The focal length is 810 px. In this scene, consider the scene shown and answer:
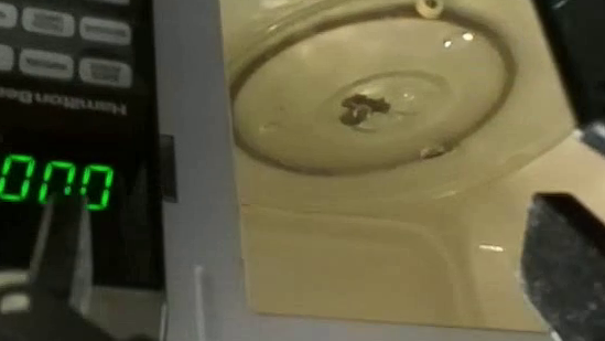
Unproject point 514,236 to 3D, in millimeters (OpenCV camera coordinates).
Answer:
(159, 51, 668)

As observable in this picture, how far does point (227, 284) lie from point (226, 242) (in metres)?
0.016

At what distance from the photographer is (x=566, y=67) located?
0.139 meters

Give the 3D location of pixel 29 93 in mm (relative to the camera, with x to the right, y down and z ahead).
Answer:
(-82, -23, 233)

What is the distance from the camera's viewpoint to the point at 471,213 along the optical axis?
680mm

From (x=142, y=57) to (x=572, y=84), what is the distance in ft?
0.506

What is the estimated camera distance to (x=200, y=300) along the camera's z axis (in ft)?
0.860

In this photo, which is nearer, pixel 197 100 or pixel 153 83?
pixel 153 83

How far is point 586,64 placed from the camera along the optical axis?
13.7 cm

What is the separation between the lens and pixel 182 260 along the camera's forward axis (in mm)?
266

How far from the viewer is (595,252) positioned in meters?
0.145

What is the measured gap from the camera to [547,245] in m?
0.162

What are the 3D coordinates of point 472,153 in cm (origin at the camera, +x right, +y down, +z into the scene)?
(12.0, -1.3, 62.0)

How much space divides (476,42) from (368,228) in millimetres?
211

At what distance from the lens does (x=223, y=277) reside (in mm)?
270

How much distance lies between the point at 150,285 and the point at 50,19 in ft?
0.305

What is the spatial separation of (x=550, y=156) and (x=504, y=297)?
0.119m

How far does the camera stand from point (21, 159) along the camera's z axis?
8.71 inches

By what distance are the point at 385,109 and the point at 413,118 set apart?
0.083 ft
